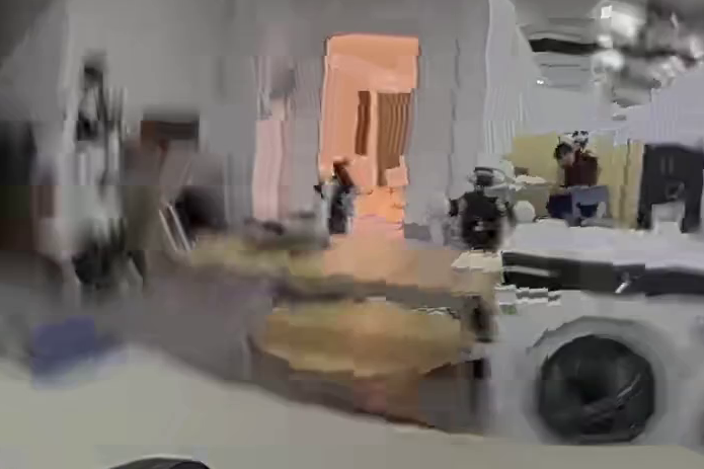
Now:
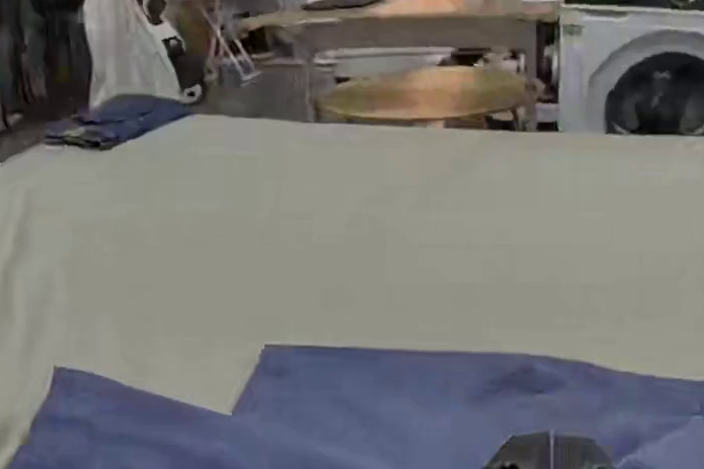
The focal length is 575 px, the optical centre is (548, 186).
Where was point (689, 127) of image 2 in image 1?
[616, 387]
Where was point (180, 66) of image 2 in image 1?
[121, 246]
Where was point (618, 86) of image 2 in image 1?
[549, 360]
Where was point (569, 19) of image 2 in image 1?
[505, 300]
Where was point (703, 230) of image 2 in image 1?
out of view
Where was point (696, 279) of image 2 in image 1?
out of view
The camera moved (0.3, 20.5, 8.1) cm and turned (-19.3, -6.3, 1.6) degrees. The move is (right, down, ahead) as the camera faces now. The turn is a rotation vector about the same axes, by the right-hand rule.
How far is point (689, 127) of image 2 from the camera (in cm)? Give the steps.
Match in image 1: (616, 387)
Lens distortion: too large to triangulate
Depth ≈ 150.5 cm
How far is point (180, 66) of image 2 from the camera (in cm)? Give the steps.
Match in image 1: (121, 246)
Lens distortion: too large to triangulate
Depth ≈ 328.6 cm
